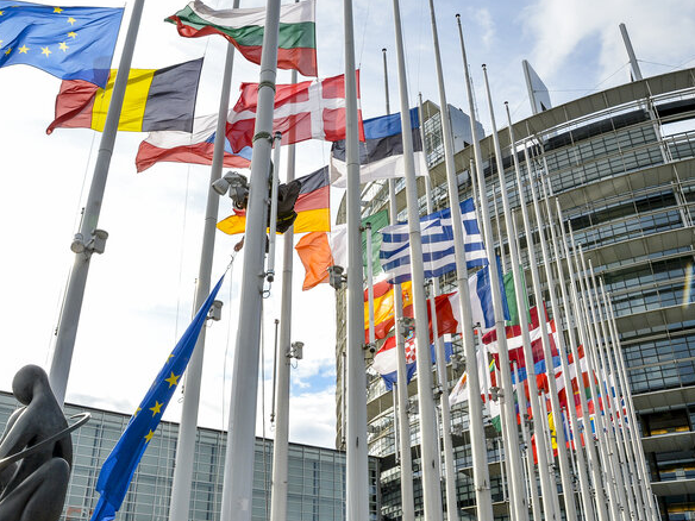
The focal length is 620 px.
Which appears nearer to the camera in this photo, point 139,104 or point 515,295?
point 139,104

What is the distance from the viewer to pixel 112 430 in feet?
120

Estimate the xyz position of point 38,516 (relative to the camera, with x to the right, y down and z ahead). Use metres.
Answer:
(-3.21, 2.67, 6.40)

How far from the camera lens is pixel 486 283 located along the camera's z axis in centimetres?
2205

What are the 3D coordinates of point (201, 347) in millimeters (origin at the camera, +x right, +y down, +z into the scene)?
(-2986, 1788, 12651)

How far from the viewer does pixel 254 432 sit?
27.8 feet

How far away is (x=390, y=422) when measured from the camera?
208ft

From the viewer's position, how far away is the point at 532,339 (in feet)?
89.0

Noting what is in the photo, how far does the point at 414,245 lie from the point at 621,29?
66012 millimetres

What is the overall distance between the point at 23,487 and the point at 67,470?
1.67ft

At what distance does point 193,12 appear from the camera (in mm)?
13269

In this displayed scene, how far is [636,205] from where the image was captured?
58.8 metres

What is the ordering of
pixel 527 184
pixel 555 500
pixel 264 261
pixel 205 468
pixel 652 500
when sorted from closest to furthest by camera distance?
pixel 264 261 → pixel 555 500 → pixel 205 468 → pixel 652 500 → pixel 527 184

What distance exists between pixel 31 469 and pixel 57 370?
3225 millimetres

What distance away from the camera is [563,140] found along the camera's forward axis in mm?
64721

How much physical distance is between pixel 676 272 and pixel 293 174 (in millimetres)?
49935

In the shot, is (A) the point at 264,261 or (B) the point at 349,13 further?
(B) the point at 349,13

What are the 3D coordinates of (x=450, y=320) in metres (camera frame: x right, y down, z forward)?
(3.48, 2.03, 21.18)

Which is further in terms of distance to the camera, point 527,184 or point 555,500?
point 527,184

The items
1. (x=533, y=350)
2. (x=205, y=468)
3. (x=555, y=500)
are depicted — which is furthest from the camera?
(x=205, y=468)

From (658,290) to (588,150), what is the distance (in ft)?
52.9

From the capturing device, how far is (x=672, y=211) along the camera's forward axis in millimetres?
56635

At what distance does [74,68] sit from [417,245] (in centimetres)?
886
